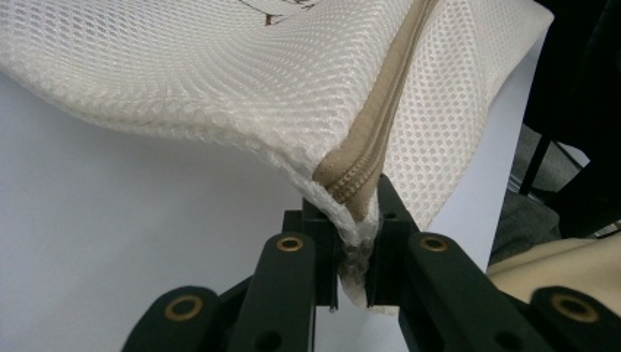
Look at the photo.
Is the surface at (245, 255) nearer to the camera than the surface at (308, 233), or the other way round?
the surface at (308, 233)

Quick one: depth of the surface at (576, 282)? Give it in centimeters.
roughly 21.1 centimetres

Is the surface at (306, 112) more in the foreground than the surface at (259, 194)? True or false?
true

